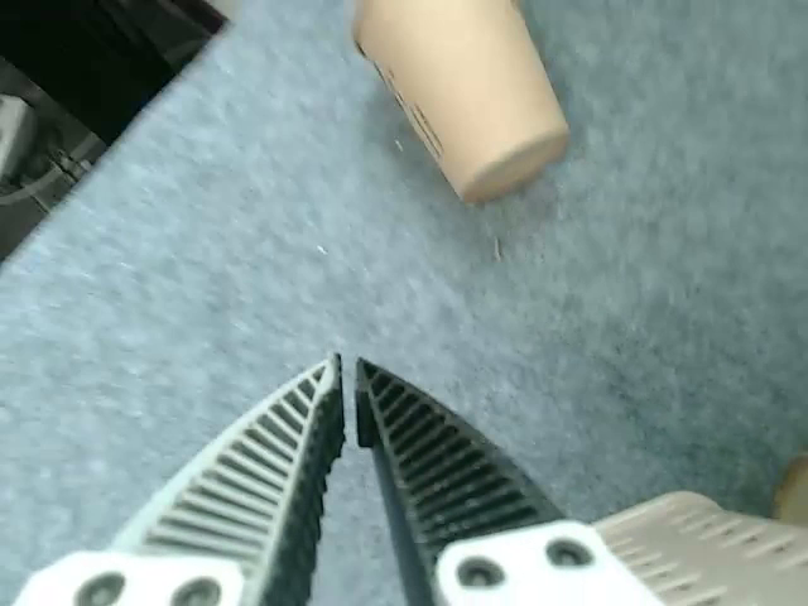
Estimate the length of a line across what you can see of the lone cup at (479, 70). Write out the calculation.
True span ≈ 5.7 cm
Edges: (402, 110), (533, 44)
Span in the image = √((533 - 402)² + (110 - 44)²) = 147 px
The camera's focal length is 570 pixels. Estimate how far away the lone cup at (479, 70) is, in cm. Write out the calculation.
Distance = focal length · true span / span in the image = 570 · 5.7 / 147 = 22.1 cm
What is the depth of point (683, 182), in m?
0.257
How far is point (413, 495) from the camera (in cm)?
9.3
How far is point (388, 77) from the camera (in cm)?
24.1
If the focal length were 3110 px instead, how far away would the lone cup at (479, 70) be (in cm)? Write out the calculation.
Distance = focal length · true span / span in the image = 3110 · 5.7 / 147 = 120.6 cm
